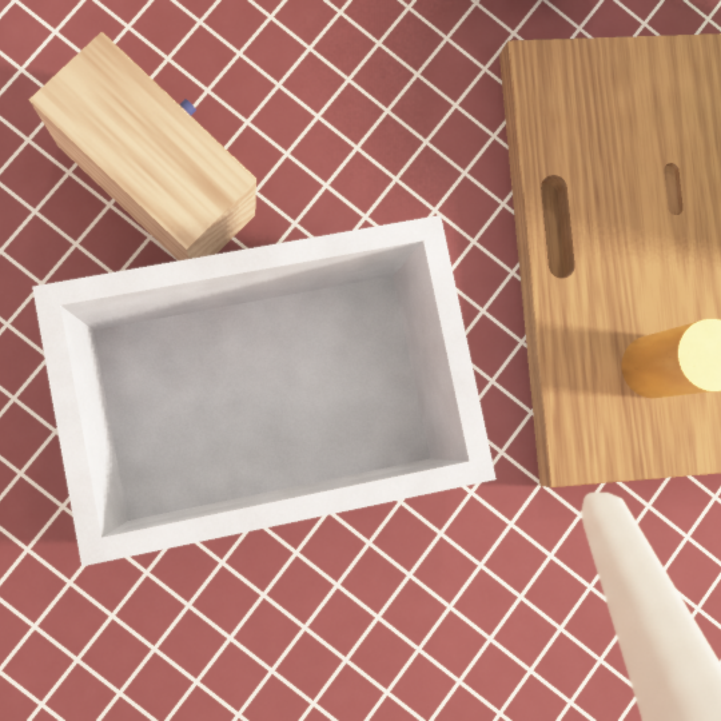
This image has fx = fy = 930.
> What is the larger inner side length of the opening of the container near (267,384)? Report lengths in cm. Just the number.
13
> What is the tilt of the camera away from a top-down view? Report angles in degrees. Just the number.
9
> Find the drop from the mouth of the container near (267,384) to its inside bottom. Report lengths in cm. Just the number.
7
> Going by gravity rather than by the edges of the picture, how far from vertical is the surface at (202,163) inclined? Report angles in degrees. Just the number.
90
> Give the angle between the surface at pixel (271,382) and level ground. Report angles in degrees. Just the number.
0
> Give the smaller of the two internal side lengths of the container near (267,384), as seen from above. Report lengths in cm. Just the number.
8
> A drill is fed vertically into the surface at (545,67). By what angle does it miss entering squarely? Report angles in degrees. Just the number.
0
